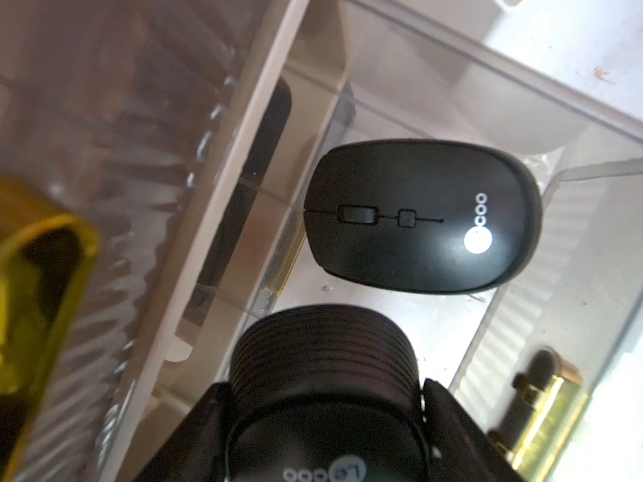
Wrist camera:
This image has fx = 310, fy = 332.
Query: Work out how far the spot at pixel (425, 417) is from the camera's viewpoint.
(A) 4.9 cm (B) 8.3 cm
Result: (B)
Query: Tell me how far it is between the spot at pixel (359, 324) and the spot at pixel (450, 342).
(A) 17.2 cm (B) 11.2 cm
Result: (A)
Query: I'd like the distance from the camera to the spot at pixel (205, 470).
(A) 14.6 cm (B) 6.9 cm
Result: (B)
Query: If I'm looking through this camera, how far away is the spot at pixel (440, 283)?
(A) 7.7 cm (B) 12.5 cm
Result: (B)
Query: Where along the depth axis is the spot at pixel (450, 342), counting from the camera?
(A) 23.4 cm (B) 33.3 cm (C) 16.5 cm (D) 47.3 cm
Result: (A)
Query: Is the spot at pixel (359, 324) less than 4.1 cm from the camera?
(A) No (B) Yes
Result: (A)
